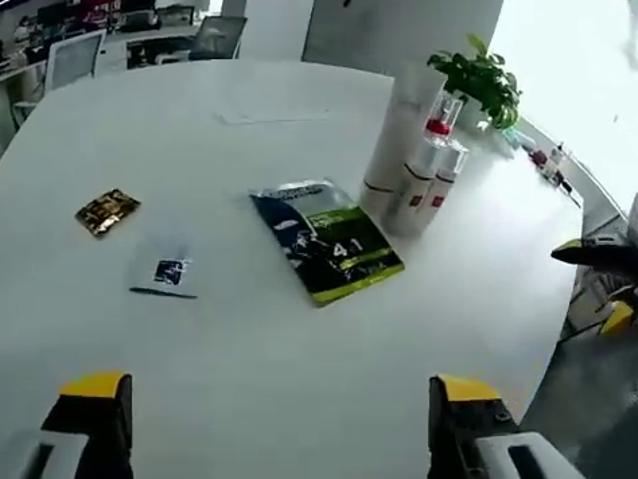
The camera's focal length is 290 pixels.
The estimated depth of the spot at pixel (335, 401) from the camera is eighteen centimetres.
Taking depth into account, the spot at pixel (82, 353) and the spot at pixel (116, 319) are four centimetres apart.
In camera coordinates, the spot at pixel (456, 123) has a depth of eighty-nine centimetres.
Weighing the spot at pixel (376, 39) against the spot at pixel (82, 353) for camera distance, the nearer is the spot at pixel (82, 353).
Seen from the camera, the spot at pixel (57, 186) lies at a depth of twenty-five centimetres.
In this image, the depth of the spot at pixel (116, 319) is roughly seventeen centimetres.
